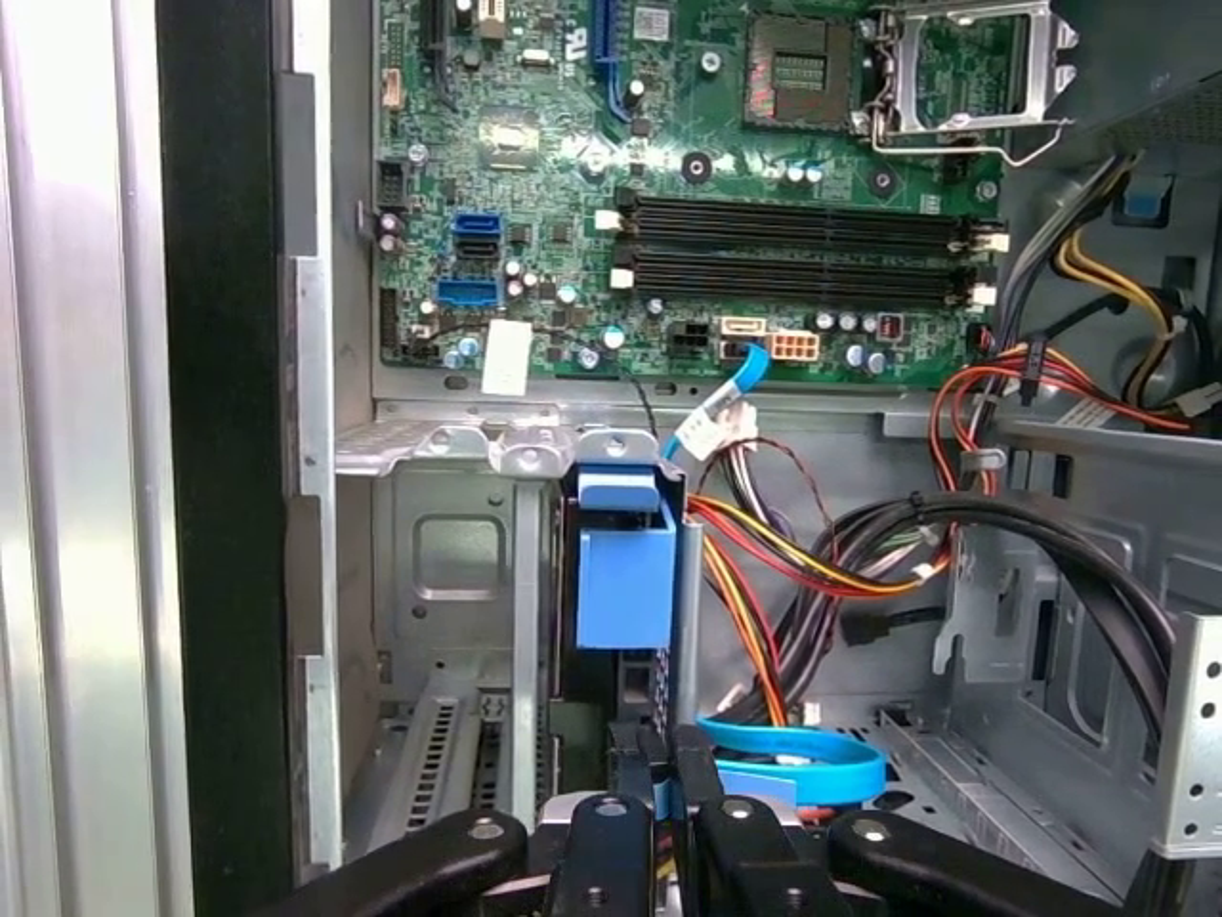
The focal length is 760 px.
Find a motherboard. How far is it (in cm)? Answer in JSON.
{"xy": [642, 180], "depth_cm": 28.9}
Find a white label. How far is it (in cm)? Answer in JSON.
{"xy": [506, 352], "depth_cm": 23.4}
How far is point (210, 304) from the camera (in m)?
0.132
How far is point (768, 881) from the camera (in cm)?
8.9
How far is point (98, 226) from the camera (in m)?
0.289
